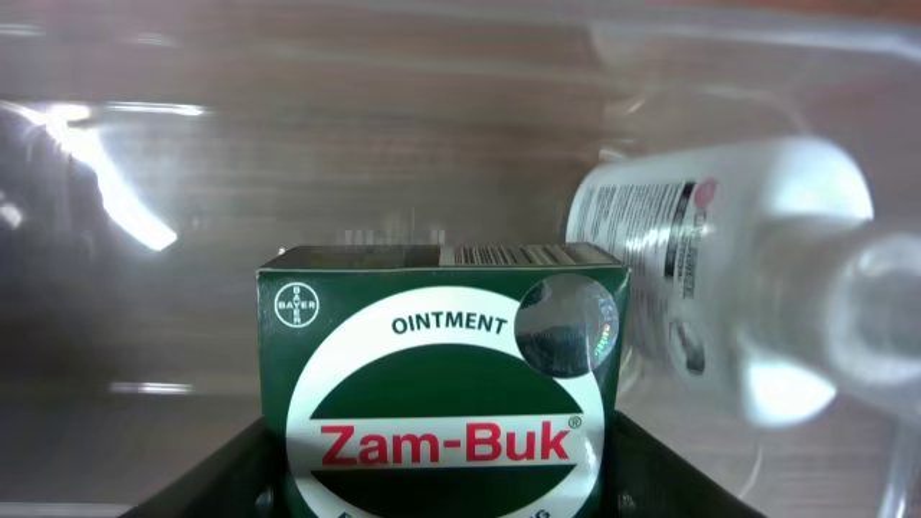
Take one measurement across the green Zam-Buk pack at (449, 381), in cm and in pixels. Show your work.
True size ≈ 6.1 cm
Endpoints: (262, 384), (616, 380)
Size in the image = √((616 − 262)² + (384 − 380)²) = 354 px
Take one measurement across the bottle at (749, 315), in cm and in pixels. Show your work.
True size ≈ 6.1 cm
Endpoints: (734, 145), (759, 425)
Size in the image = √((759 − 734)² + (425 − 145)²) = 281 px
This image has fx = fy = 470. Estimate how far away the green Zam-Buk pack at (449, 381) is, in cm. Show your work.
Distance from the camera = focal length × true size / size in the image = 470 × 6.1 / 354 = 8.1 cm
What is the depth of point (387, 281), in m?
0.076
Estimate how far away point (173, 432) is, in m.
0.191
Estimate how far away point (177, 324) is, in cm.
18.5
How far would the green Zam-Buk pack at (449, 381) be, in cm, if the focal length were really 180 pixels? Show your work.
Distance from the camera = focal length × true size / size in the image = 180 × 6.1 / 354 = 3.1 cm
